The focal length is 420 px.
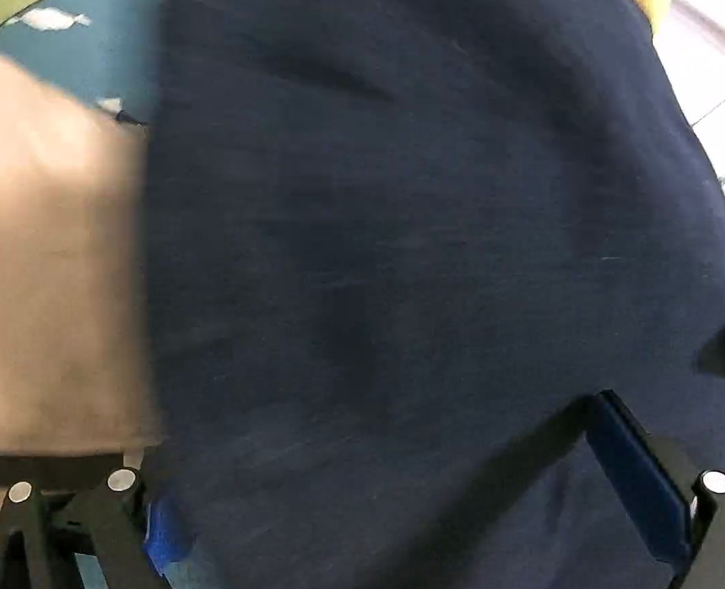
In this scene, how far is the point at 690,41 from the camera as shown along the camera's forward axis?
122.5cm

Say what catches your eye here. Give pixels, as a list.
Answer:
- dark navy knitted garment [420, 219]
- folded tan cloth [6, 260]

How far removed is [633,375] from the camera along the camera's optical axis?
0.365 ft

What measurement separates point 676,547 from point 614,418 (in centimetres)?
4.3

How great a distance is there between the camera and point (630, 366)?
11.1cm

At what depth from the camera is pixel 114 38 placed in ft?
1.690

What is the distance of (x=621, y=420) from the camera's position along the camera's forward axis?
9.0 centimetres

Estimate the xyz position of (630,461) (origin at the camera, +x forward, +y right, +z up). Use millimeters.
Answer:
(82, 64, -43)

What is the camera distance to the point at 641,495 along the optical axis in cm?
7.3

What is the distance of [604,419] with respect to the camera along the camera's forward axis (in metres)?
0.097

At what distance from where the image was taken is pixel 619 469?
8.6 centimetres

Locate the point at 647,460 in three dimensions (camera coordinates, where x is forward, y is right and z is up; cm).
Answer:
(7.5, 6.4, -4.0)
